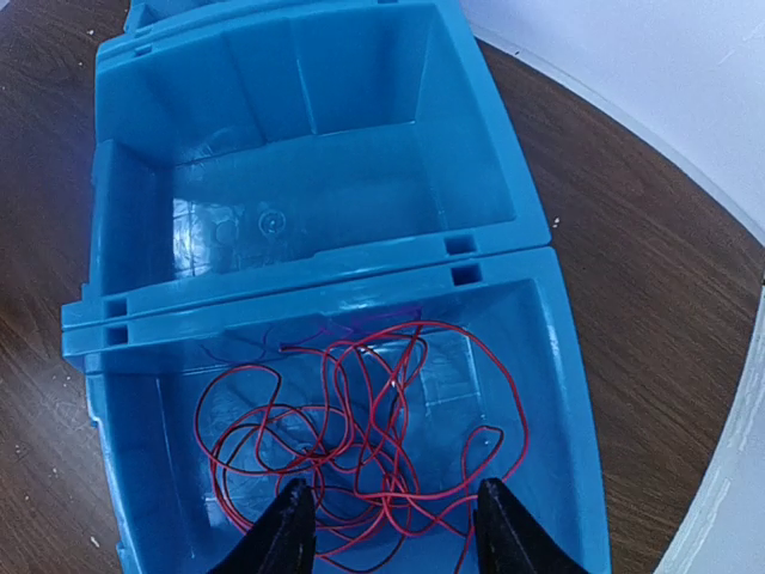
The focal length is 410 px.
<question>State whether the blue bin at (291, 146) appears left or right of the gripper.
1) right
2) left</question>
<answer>2) left</answer>
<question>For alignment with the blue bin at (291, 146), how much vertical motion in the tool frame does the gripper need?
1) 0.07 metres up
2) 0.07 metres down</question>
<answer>1) 0.07 metres up</answer>
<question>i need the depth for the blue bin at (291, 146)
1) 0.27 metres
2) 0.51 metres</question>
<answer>1) 0.27 metres</answer>
